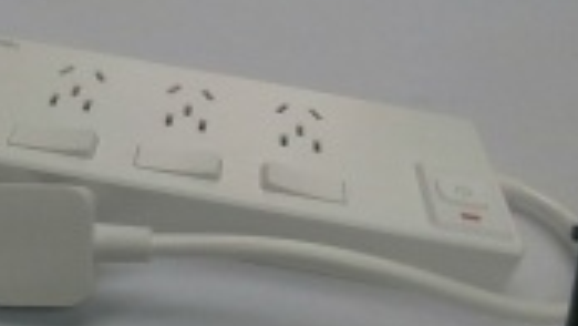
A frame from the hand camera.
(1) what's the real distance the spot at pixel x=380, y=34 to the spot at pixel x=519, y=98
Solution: 0.085 metres
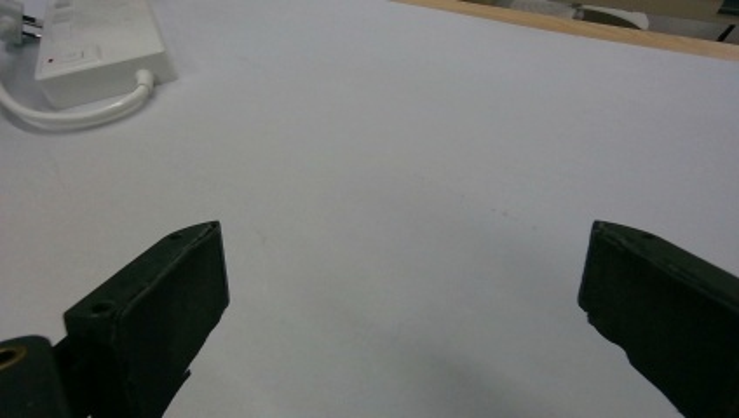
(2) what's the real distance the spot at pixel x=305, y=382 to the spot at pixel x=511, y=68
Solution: 0.261 metres
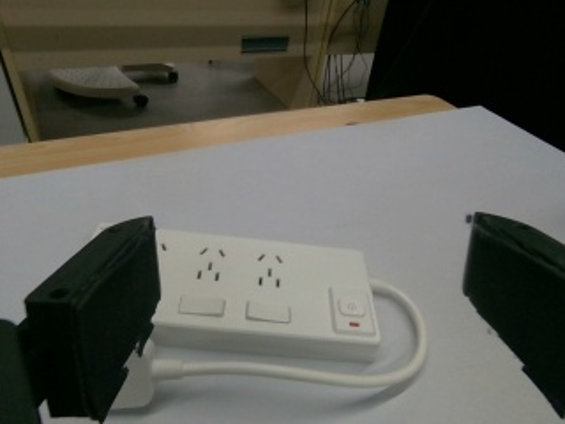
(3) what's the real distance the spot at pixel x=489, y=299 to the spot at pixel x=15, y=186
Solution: 0.398 metres
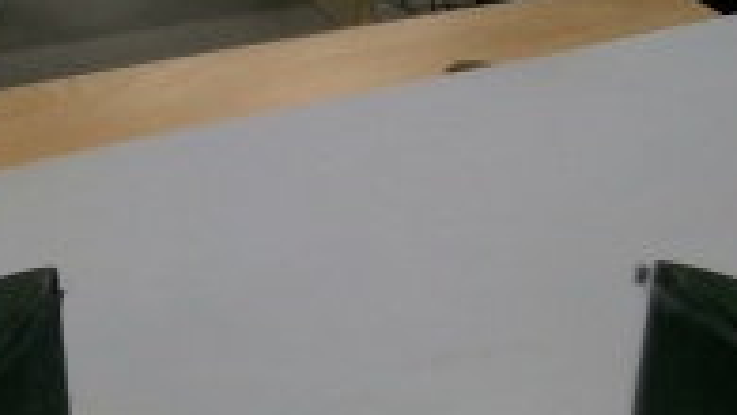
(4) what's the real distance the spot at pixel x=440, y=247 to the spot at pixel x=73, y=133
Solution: 0.197 metres
